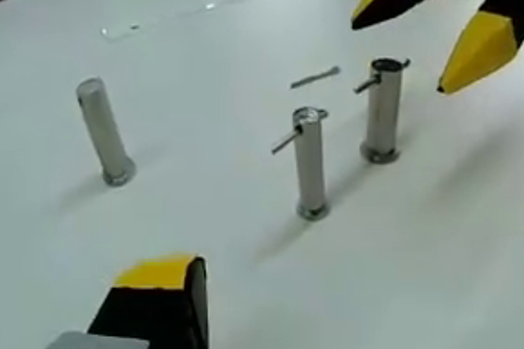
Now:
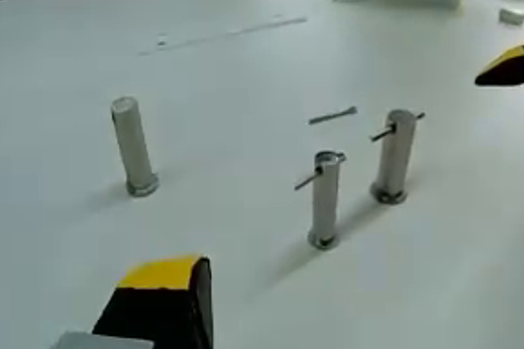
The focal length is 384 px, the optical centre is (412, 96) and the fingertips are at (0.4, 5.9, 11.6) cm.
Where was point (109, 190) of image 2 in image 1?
[86, 183]
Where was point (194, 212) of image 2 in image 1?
[176, 196]
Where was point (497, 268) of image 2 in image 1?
[505, 222]
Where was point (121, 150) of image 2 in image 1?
[93, 138]
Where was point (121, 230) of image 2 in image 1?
[103, 221]
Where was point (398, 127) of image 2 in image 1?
[383, 77]
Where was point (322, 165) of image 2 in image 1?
[301, 123]
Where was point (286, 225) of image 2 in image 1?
[272, 198]
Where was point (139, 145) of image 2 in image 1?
[110, 129]
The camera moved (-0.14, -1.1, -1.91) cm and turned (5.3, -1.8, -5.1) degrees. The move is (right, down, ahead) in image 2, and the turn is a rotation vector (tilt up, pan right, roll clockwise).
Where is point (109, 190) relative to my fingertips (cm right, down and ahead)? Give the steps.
In image 1: (86, 183)
Lens distortion: too large to triangulate
Depth by eye ≈ 19.7 cm
Right of the camera ≈ -20.9 cm
Down from the camera ≈ 6.5 cm
Offset = (right, down, depth) - fingertips = (-20.9, 6.5, 19.7) - (0.4, 5.9, 11.6) = (-21.3, 0.6, 8.1) cm
Between the fingers? no
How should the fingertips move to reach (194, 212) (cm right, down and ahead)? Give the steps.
In image 1: (176, 196)
Lens distortion: too large to triangulate
Depth by eye ≈ 20.9 cm
Right of the camera ≈ -14.0 cm
Down from the camera ≈ 7.4 cm
Offset = (right, down, depth) - fingertips = (-14.0, 7.4, 20.9) - (0.4, 5.9, 11.6) = (-14.4, 1.5, 9.3) cm
Between the fingers? no
